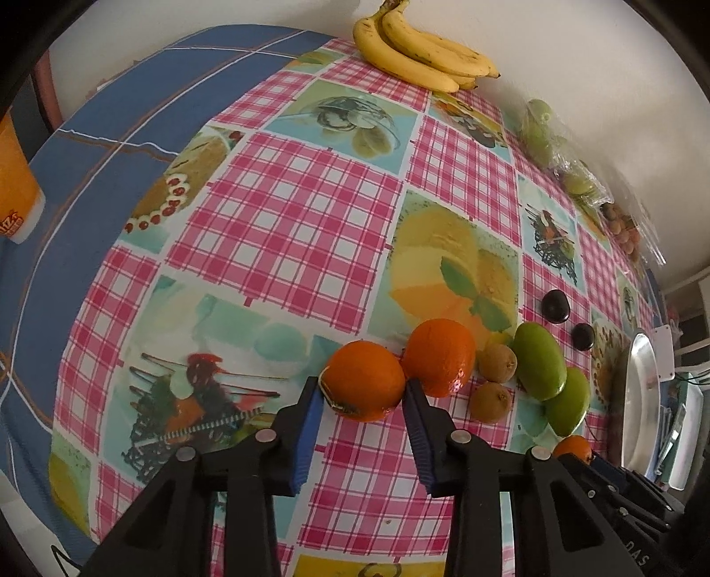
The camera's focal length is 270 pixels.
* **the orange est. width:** 33 millimeters
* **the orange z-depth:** 100 millimeters
